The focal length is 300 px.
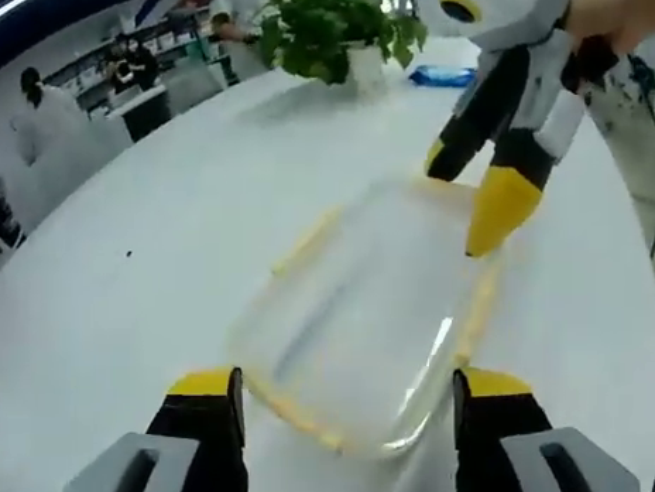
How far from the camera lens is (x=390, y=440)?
14.8 cm

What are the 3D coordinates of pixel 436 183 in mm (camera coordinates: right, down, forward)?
(83, -47, 213)

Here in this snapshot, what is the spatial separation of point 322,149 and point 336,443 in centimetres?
38.9

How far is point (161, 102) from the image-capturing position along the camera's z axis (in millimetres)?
2250

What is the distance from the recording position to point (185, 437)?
0.06m

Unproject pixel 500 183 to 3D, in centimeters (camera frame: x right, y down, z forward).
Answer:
(8.4, -3.0, 12.7)

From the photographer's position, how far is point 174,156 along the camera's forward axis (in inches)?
22.80

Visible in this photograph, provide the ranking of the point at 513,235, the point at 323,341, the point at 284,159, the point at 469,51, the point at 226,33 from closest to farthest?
the point at 323,341
the point at 513,235
the point at 284,159
the point at 469,51
the point at 226,33

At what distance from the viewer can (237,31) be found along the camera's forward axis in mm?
1056

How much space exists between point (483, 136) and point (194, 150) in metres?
0.57

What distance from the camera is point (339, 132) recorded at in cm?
47.2

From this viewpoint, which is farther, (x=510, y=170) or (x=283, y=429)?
(x=283, y=429)

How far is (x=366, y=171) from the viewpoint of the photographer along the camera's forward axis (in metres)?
0.37

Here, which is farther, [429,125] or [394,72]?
[394,72]

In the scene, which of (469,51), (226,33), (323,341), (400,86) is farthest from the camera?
(226,33)

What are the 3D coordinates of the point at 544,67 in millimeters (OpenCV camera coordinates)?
(110, -91, 103)

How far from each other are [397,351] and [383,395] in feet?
0.10

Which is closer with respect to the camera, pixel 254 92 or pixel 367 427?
pixel 367 427

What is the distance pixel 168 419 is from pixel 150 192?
0.51 m

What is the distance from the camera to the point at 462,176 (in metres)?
0.33

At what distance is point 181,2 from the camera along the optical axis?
314.9 centimetres

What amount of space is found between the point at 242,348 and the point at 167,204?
31.1 cm

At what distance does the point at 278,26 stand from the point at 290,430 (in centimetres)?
66.1
